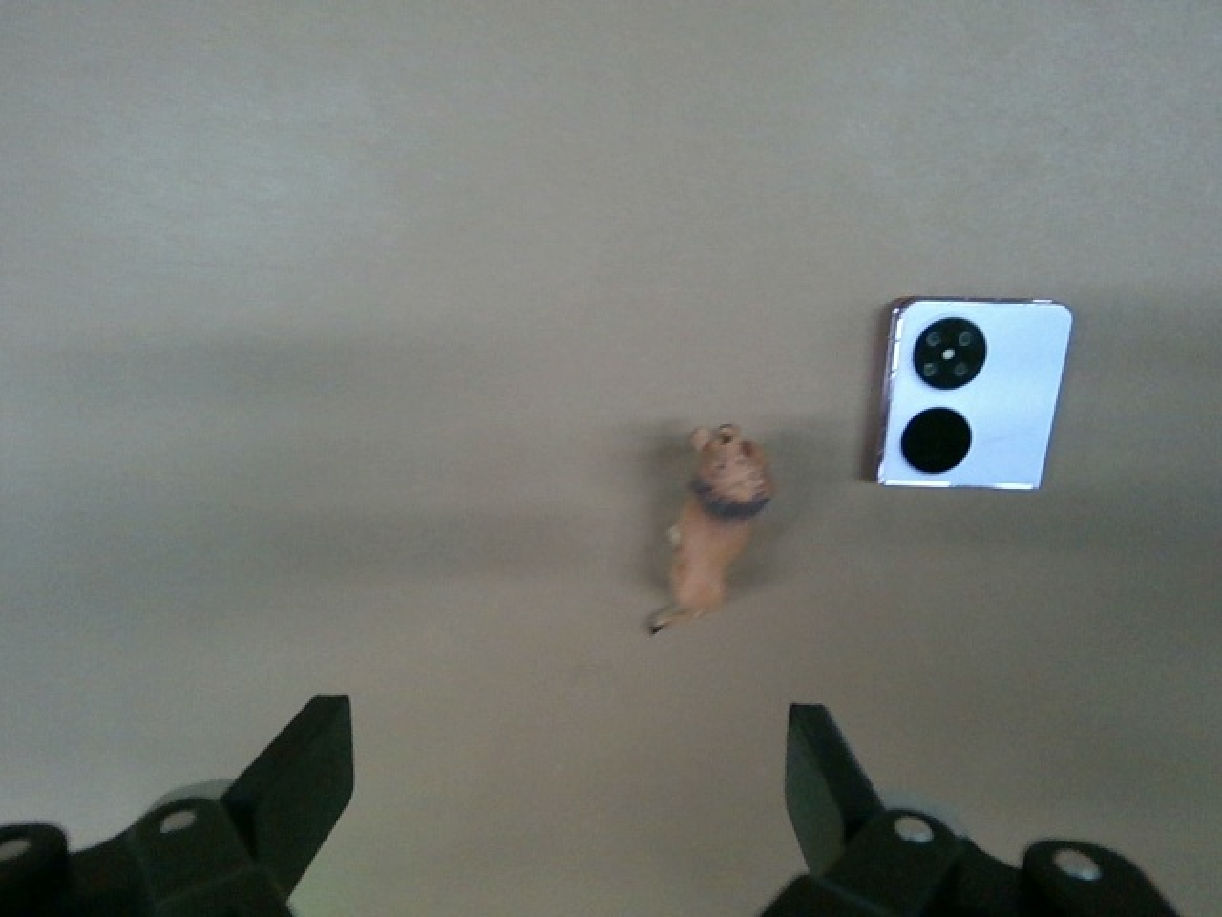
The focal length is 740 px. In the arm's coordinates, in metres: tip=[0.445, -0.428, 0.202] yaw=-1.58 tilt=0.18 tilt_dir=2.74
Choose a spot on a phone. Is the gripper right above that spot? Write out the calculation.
Phone: at (974, 371)
Spot straight below the gripper: (624, 488)
Offset right in the image ≈ 0.155 m
Offset up in the image ≈ 0.057 m
Image right, in the arm's axes = (cos(yaw), sin(yaw)) = (cos(-1.58), sin(-1.58)) = (-0.009, -1.000)
Image up, in the arm's axes = (-sin(yaw), cos(yaw)) = (1.000, -0.009)
Move = offset right * image right + offset up * image up = 0.155 * (-0.009, -1.000) + 0.057 * (1.000, -0.009) = (0.056, -0.156) m
Target = tip + move = (0.445, -0.428) + (0.056, -0.156) = (0.501, -0.584) m
Distance to move = sqrt(0.056^2 + (-0.156)^2) = 0.166 m
Lined up (within 0.02 m)? 0.166 >= 0.02, so no
